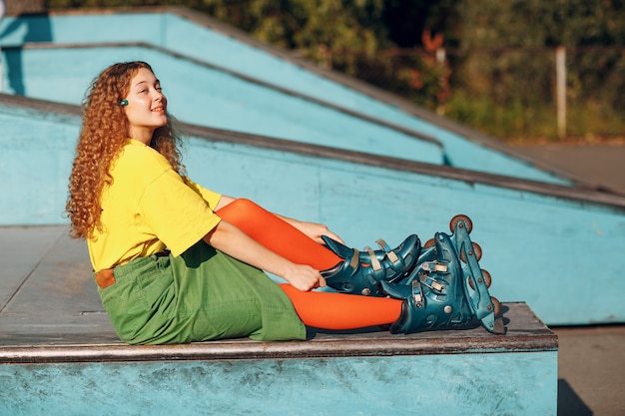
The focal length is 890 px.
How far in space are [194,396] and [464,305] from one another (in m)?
1.07

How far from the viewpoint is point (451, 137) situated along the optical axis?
27.4 ft

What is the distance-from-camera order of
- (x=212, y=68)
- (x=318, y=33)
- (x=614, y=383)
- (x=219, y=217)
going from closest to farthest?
(x=219, y=217) → (x=614, y=383) → (x=212, y=68) → (x=318, y=33)

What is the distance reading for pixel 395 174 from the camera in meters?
5.11

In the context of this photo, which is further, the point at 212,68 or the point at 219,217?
the point at 212,68

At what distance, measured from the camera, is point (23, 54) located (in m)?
7.66

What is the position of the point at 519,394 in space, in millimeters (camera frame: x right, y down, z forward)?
(773, 697, 3326)

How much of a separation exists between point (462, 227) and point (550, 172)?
191 inches

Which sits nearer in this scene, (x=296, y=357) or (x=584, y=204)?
(x=296, y=357)

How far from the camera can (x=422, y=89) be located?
1594 cm

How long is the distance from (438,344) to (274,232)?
0.77 m

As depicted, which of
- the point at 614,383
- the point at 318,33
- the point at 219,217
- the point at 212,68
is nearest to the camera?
the point at 219,217

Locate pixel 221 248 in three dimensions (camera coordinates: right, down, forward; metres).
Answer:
(-0.34, 0.15, 3.27)

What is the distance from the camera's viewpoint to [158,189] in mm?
3188

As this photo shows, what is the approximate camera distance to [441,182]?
16.8 ft

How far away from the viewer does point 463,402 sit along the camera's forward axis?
3.34m

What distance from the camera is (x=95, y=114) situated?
3.38 meters

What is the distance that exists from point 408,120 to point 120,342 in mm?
5822

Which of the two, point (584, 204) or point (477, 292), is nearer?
point (477, 292)

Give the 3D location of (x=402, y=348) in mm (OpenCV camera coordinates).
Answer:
(333, 519, 3287)

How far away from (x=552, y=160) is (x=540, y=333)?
9307 millimetres

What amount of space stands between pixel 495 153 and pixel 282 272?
527 cm

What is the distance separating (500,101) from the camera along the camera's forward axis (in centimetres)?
1697
